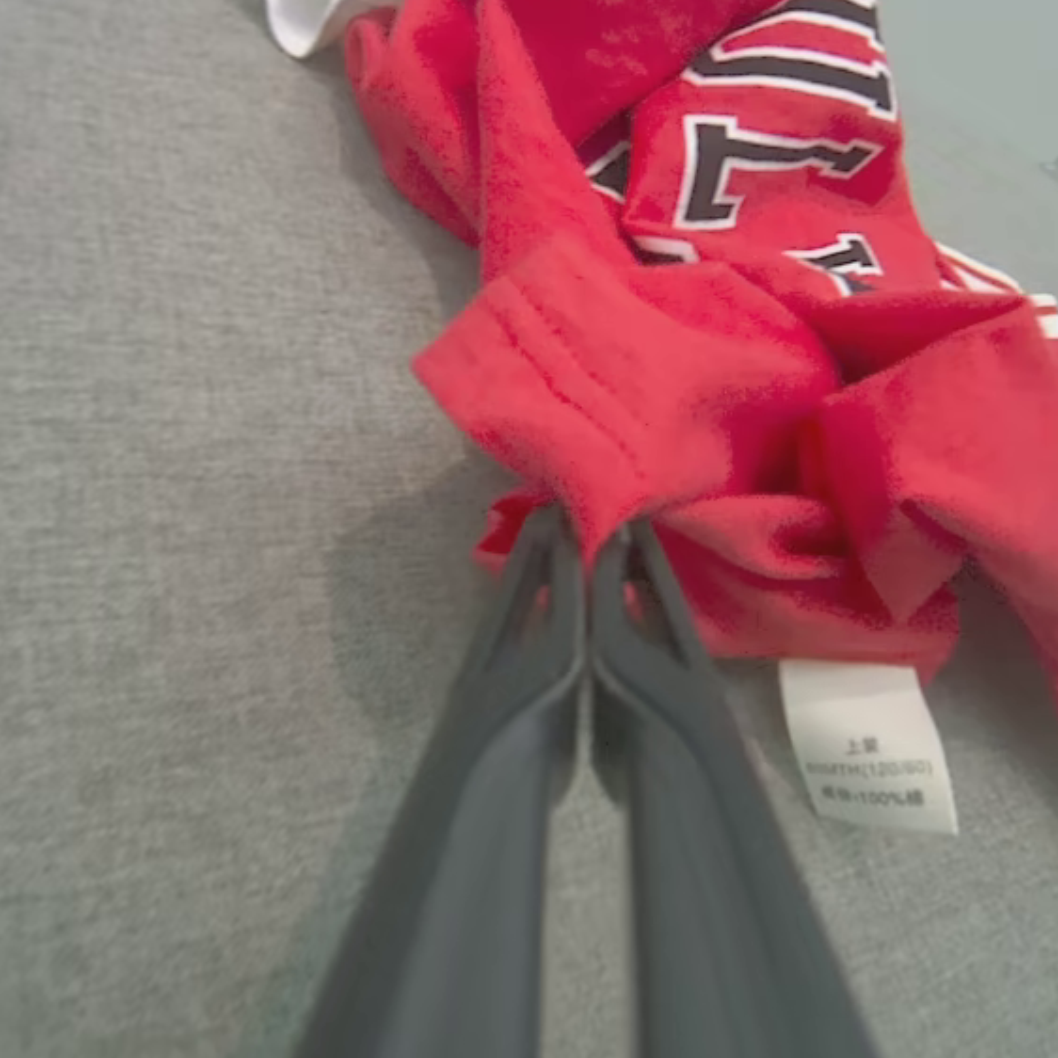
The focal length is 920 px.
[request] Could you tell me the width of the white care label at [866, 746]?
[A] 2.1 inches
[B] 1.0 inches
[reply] [B] 1.0 inches
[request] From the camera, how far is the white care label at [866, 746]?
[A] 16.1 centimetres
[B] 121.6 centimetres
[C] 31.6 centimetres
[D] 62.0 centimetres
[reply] [A] 16.1 centimetres
